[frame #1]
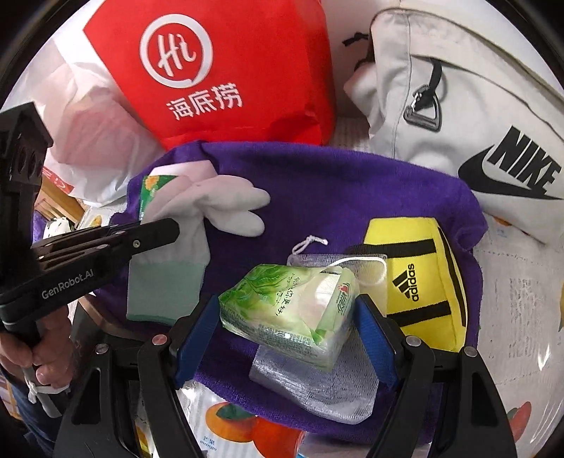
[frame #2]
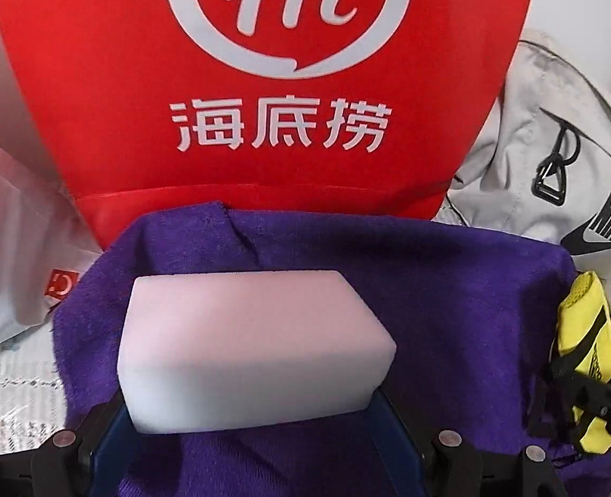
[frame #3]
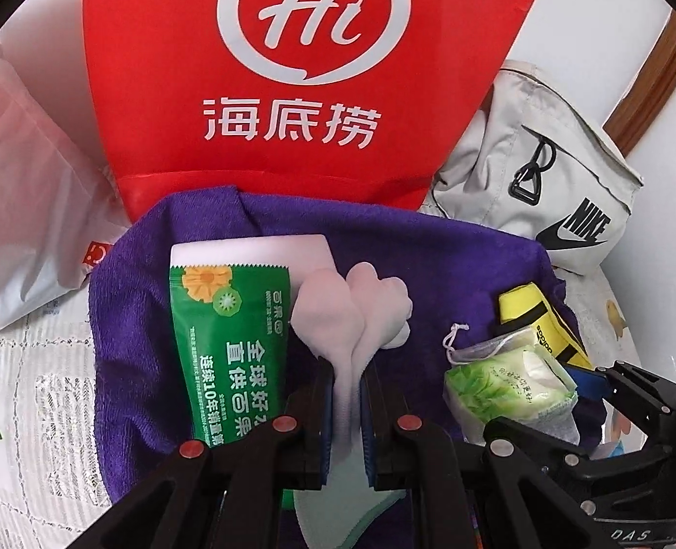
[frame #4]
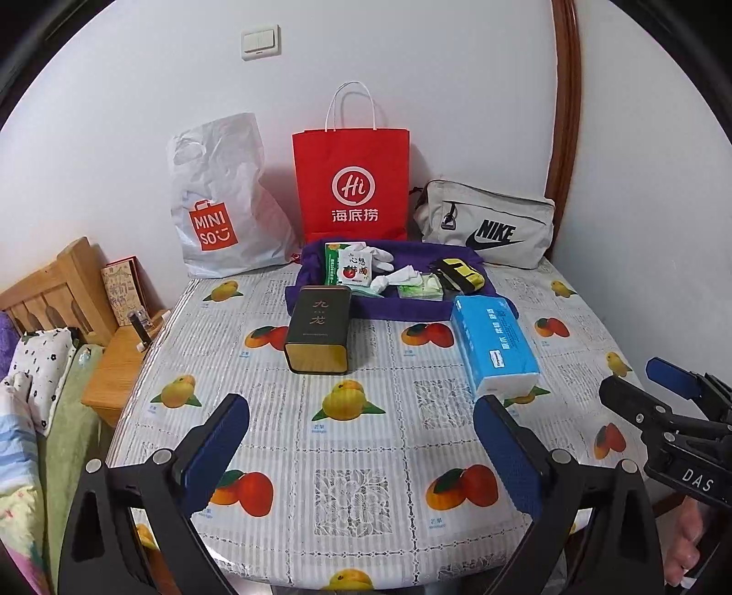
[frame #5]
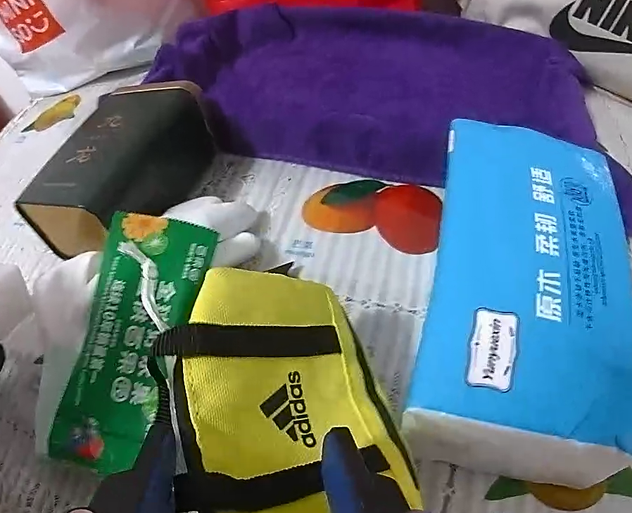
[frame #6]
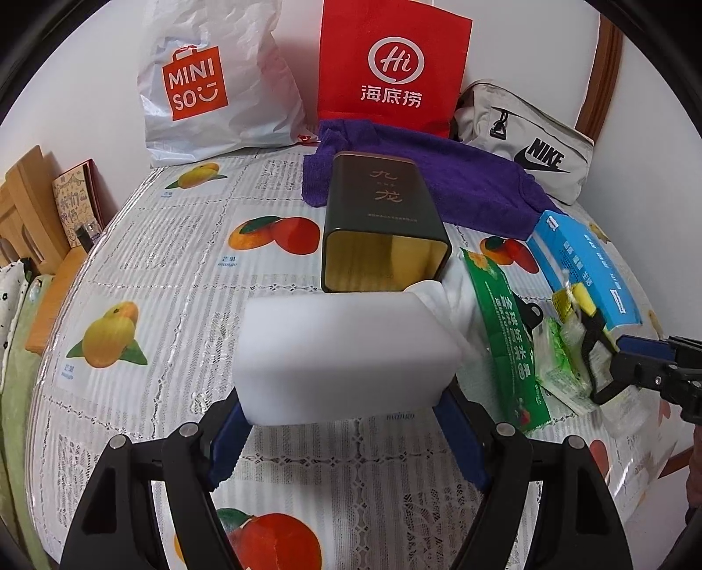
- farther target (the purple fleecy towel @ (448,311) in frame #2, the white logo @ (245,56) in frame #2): The purple fleecy towel.
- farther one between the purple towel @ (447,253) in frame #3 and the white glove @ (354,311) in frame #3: The purple towel.
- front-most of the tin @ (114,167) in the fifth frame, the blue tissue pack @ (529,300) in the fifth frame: The blue tissue pack.
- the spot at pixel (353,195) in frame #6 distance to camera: 16.8 cm.
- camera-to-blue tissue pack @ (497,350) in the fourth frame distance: 32.4 cm.
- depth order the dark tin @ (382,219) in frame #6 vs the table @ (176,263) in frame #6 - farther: The table.
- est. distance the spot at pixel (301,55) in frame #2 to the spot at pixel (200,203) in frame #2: 9.2 cm.
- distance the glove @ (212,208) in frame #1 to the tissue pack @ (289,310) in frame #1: 10.4 cm.
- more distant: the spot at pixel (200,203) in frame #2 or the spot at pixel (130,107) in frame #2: The spot at pixel (200,203) in frame #2.
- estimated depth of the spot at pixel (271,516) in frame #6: 10.4 cm.
